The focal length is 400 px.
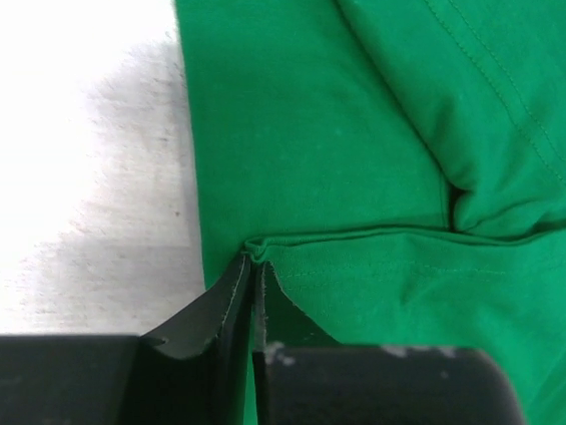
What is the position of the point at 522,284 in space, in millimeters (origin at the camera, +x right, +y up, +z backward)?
(115, -34, -191)

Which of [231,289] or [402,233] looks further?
[402,233]

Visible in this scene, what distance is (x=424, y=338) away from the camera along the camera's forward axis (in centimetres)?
19.3

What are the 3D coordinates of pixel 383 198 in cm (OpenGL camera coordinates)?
(4.2, 0.6, -16.6)

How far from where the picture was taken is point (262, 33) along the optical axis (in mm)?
132

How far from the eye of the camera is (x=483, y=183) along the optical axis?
0.548ft

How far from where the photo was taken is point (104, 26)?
0.115 metres

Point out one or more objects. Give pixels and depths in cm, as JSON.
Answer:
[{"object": "cloth", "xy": [369, 159], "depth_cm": 16.0}]

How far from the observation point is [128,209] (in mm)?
134

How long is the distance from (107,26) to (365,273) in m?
0.131

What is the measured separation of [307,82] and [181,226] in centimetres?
6.9

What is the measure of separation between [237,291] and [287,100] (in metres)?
0.072

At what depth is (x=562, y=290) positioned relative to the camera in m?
0.201

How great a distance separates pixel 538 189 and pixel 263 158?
0.414 ft

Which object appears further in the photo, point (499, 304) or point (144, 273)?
point (499, 304)

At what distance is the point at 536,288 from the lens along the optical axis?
0.638ft

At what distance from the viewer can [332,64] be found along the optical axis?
0.473 ft
